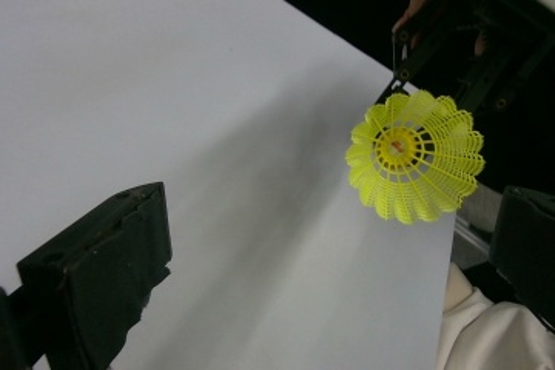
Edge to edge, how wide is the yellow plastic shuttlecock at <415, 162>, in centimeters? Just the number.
6.3

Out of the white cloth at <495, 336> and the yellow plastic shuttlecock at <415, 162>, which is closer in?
yellow plastic shuttlecock

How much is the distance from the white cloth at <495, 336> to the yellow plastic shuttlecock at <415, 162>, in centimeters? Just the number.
23.8

